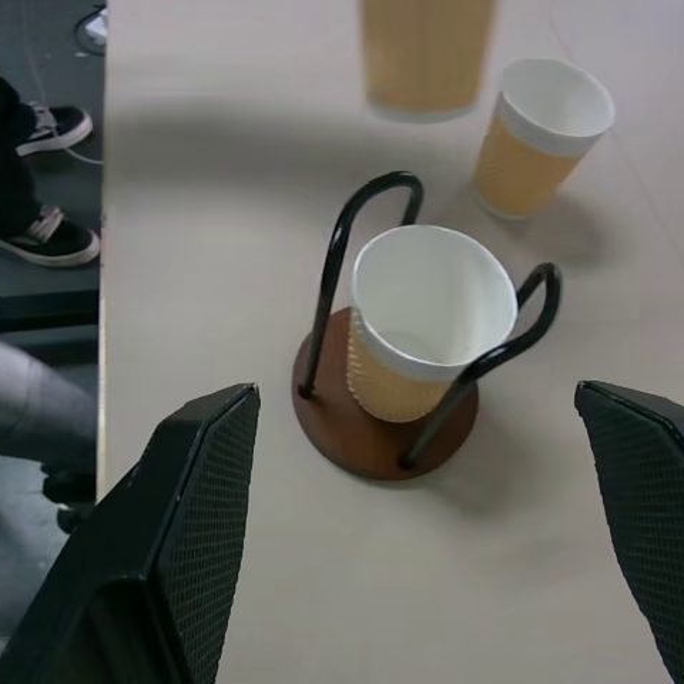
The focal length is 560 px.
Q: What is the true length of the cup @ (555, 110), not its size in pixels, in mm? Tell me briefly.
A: The true length of the cup @ (555, 110), not its pixel size, is 98 mm.
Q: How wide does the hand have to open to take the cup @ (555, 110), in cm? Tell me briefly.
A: A grasp on the cup @ (555, 110) requires a jaw opening of about 5.9 cm.
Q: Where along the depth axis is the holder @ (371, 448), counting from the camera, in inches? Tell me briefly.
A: The z-distance from the camera to the holder @ (371, 448) is 11.4 in.
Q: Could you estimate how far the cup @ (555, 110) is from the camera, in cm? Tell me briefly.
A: The cup @ (555, 110) has a depth from the camera of 36.2 cm.
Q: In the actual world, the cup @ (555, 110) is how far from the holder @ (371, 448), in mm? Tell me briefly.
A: The distance from the cup @ (555, 110) to the holder @ (371, 448) is 249 mm.
